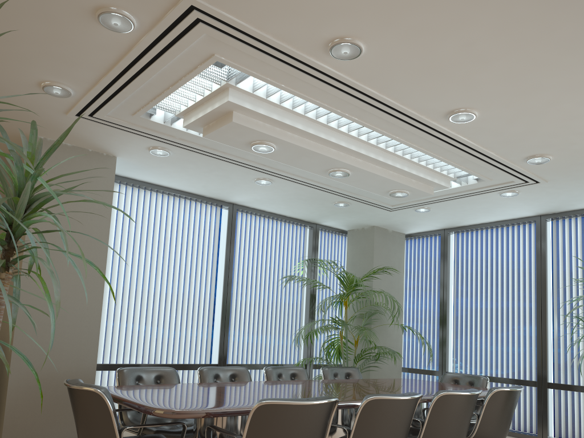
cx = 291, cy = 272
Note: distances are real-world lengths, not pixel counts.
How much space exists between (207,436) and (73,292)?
2.54 metres

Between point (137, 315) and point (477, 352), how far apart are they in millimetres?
4941

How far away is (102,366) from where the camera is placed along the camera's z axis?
5873mm

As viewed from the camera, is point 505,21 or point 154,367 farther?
point 154,367

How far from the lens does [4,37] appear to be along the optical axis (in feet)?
10.7

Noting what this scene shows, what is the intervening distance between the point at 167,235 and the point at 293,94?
336 cm

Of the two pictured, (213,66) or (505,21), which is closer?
(505,21)

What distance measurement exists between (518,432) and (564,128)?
442cm

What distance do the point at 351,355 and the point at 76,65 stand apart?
596 centimetres

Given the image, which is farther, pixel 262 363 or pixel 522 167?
pixel 262 363

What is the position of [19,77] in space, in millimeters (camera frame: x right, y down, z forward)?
(-2048, -1461, 3774)

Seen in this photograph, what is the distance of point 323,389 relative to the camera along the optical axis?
4587 mm

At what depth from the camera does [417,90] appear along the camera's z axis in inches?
144

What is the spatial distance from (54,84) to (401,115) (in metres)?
2.70

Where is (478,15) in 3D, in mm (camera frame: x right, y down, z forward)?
(1032, -1422, 2778)

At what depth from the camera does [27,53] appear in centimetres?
343

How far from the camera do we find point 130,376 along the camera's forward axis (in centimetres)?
456

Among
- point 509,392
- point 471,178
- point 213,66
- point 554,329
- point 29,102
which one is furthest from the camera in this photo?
point 554,329

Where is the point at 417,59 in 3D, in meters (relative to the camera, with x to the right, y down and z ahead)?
(0.81, -1.38, 3.24)

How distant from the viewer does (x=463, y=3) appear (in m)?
2.69

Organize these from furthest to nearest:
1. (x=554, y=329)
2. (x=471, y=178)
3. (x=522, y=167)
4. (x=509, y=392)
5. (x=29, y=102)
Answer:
1. (x=554, y=329)
2. (x=471, y=178)
3. (x=522, y=167)
4. (x=509, y=392)
5. (x=29, y=102)

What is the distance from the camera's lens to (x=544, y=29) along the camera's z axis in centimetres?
288

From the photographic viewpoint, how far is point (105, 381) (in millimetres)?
5976
